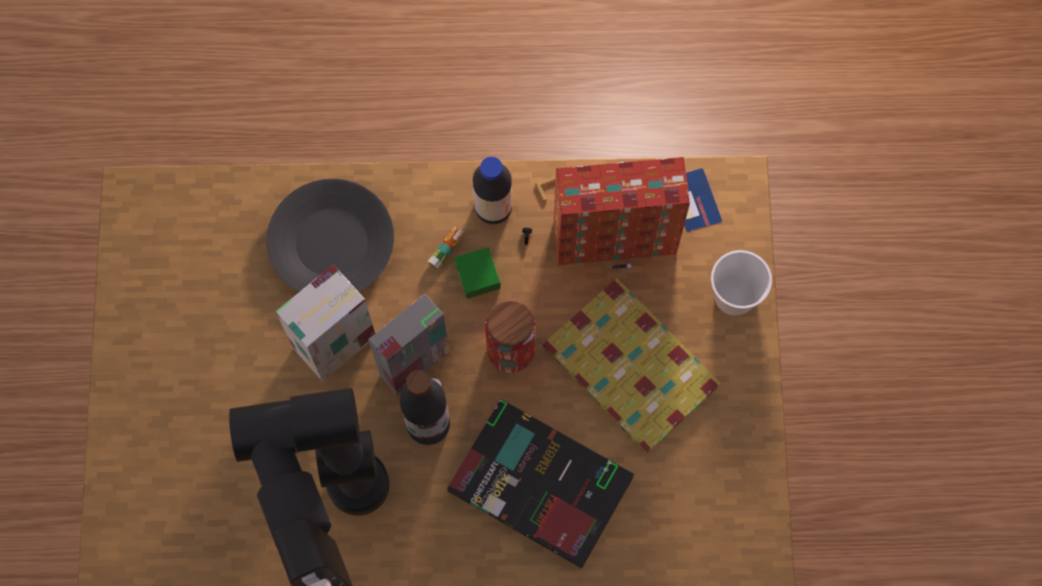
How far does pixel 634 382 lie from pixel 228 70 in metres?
1.39

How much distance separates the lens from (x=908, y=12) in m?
3.42

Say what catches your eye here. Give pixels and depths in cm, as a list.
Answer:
- bottle [492,191]: 232.2 cm

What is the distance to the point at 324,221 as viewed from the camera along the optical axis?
243.0 cm

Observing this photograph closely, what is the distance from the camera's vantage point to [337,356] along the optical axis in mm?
2320

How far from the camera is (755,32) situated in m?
3.40

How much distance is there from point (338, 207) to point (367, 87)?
0.98 metres

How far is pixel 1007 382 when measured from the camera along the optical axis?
3.19 metres

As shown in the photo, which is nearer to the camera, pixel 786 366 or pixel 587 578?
pixel 587 578

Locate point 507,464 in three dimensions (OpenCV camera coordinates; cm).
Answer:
(-1.8, 23.1, 230.4)

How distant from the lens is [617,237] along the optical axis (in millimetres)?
2323

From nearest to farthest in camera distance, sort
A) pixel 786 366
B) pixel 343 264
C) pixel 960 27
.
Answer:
pixel 343 264, pixel 786 366, pixel 960 27

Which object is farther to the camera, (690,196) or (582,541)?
(690,196)

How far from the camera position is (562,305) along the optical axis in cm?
239.6

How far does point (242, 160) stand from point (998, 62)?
4.931 feet

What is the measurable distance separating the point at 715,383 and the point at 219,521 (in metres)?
0.70

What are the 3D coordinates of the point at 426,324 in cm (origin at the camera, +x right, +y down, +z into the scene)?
(-12.2, 4.0, 219.9)

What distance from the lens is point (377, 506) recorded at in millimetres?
2294
